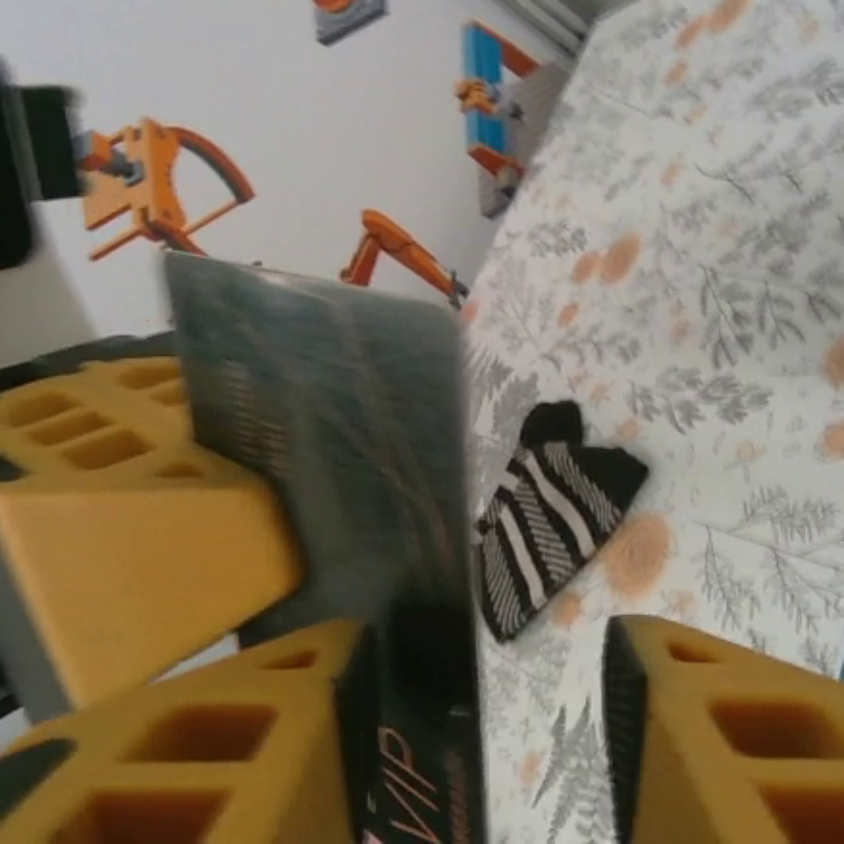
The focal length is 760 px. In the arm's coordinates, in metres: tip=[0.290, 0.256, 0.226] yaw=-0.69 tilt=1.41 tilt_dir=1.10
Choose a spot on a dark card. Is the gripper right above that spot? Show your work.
Dark card: pixel (332, 430)
Spot straight below the gripper: (492, 656)
Offset right in the picture ≈ 0.009 m, ignoring height (the point only appears left of the landing spot because of the viewpoint)
Offset up in the picture ≈ 0.016 m
Picture right, in the arm's axes = (cos(yaw), sin(yaw)) = (cos(-0.69), sin(-0.69)) = (0.771, -0.637)
Picture up, in the arm's axes = (-sin(yaw), cos(yaw)) = (0.637, 0.771)
Move = offset right × picture right + offset up × picture up = 0.009 × (0.771, -0.637) + 0.016 × (0.637, 0.771) = (0.017, 0.007) m
New position = tip + move = (0.290, 0.256) + (0.017, 0.007) = (0.307, 0.263) m
Length of the move = √(0.017² + 0.007²) = 0.018 m
Lined up (within 0.02 m)? 0.018 < 0.02, so yes
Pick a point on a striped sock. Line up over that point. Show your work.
Striped sock: pixel (544, 507)
Spot straight below the gripper: (492, 656)
Offset right in the picture ≈ -0.195 m, ignoring height (the point only appears right of the landing spot because of the viewpoint)
Offset up in the picture ≈ 0.237 m
Picture right, in the arm's axes = (cos(yaw), sin(yaw)) = (cos(-0.69), sin(-0.69)) = (0.771, -0.637)
Picture up, in the arm's axes = (-sin(yaw), cos(yaw)) = (0.637, 0.771)
Move = offset right × picture right + offset up × picture up = -0.195 × (0.771, -0.637) + 0.237 × (0.637, 0.771) = (0.001, 0.307) m
New position = tip + move = (0.290, 0.256) + (0.001, 0.307) = (0.291, 0.563) m
Length of the move = √(0.001² + 0.307²) = 0.307 m
Lined up already (within 0.02 m)? 0.307 ≥ 0.02, so no
